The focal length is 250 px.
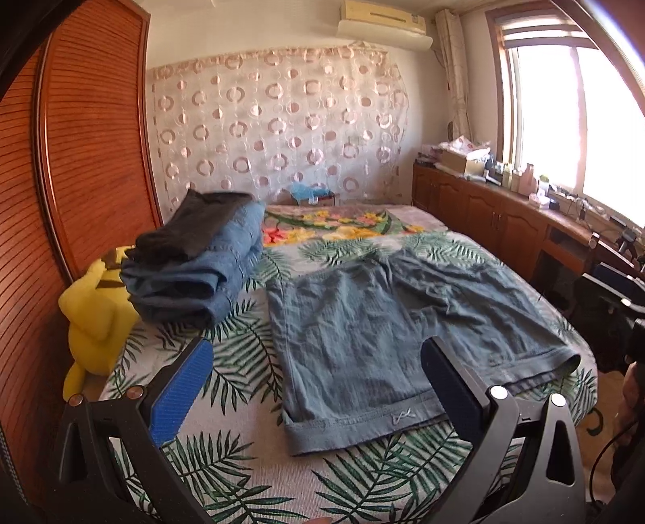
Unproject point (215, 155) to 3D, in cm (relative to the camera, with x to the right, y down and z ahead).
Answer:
(-82.2, -95.1, 176.9)

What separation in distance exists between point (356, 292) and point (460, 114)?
7.054 ft

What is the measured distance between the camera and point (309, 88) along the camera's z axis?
1.616 meters

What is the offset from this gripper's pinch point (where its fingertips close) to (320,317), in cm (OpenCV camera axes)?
(0.6, 1.9, 16.4)

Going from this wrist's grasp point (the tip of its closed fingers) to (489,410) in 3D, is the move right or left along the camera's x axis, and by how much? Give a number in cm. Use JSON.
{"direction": "right", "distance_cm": 5.6}

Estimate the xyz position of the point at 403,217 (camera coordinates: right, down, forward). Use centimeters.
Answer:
(50.6, -31.7, 135.9)

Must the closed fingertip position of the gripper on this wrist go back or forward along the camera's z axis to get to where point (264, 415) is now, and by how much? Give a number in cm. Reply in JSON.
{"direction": "forward", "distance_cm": 6.3}

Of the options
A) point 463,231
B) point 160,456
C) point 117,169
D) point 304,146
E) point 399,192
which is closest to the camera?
point 160,456

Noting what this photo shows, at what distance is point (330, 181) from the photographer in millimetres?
2036

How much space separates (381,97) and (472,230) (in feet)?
4.376

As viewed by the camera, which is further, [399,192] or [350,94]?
[399,192]

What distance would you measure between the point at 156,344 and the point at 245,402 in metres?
0.152

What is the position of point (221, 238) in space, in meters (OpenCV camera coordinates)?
(-0.126, -0.044, 0.314)

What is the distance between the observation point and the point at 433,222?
1.283m

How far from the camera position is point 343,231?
1196mm

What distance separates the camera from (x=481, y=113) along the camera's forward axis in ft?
4.613

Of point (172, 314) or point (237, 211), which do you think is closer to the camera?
point (172, 314)

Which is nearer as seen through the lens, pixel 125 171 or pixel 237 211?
pixel 237 211

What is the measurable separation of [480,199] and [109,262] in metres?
1.900

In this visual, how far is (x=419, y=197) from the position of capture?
2.086m

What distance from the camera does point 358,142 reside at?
1884 millimetres

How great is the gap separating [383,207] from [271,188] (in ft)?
3.223

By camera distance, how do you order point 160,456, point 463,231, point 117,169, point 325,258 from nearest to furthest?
point 160,456
point 325,258
point 117,169
point 463,231

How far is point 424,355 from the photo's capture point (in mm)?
99

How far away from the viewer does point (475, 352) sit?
230mm

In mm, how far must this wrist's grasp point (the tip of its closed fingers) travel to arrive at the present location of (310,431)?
99

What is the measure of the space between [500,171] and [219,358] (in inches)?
80.31
